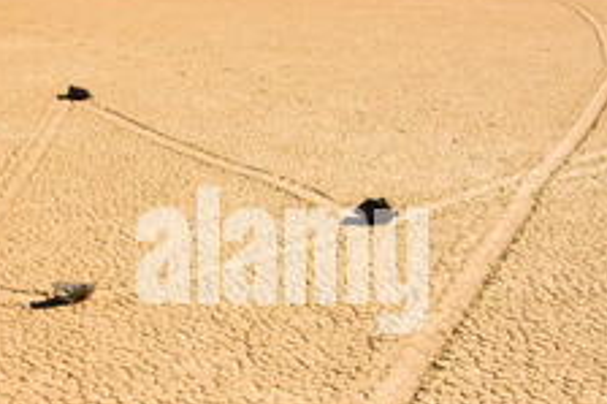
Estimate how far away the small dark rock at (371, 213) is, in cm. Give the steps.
Opposite edges: (343, 217), (394, 216)
True size ~ 37.3 cm
Size in pixels = sqrt((394 - 343)**2 + (217 - 216)**2) = 51 px
Focal length ~ 910 px
Distance = focal length * true size / size in pixels = 910 * 37.3 / 51 = 665.5 cm
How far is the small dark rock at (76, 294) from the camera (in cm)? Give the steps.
Opposite edges: (52, 294), (94, 292)
True size ~ 24.4 cm
Size in pixels = sqrt((94 - 52)**2 + (294 - 292)**2) = 42 px
Distance = focal length * true size / size in pixels = 910 * 24.4 / 42 = 528.7 cm
